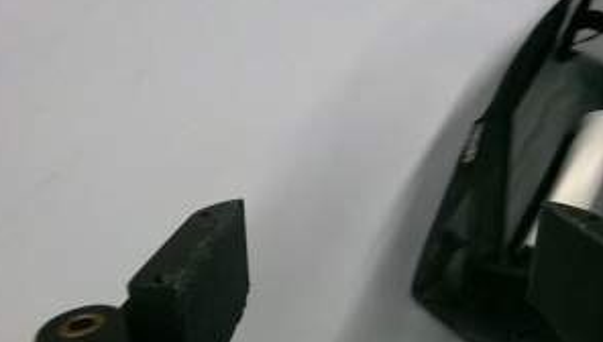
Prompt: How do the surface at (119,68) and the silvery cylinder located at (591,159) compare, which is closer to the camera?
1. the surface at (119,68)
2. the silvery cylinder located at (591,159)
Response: 2

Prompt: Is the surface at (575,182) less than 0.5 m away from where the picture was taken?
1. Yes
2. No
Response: 1

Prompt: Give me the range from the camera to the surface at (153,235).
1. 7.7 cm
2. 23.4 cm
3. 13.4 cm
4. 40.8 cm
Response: 2

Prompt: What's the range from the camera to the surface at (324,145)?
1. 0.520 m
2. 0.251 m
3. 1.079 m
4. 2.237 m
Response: 2

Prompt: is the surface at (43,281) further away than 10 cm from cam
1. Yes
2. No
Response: 1

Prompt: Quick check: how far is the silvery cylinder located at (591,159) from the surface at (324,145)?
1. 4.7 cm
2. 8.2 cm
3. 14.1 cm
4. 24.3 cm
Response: 3

